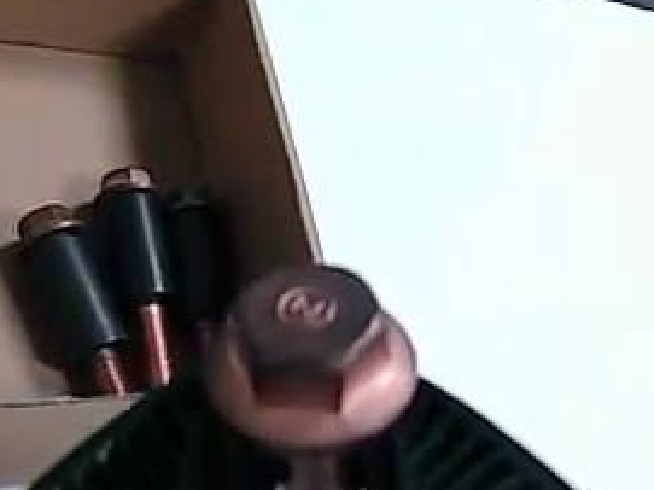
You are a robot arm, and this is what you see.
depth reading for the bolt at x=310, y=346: 4.6 inches
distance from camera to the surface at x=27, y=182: 13.4 inches
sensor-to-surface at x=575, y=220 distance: 17.3 inches
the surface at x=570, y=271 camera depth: 16.6 inches
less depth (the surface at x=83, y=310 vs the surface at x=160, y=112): The surface at x=83, y=310
